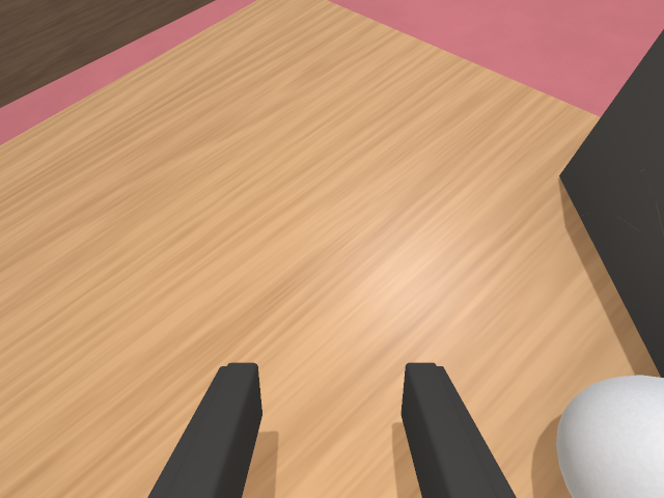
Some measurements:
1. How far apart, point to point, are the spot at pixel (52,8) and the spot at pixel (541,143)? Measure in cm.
45.2 cm
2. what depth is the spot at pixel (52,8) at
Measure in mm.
308 mm
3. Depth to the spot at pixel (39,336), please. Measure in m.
0.140 m
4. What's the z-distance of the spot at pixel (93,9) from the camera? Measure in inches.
12.8 in
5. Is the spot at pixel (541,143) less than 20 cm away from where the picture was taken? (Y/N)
Y
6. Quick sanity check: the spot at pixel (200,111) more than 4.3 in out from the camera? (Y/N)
Y
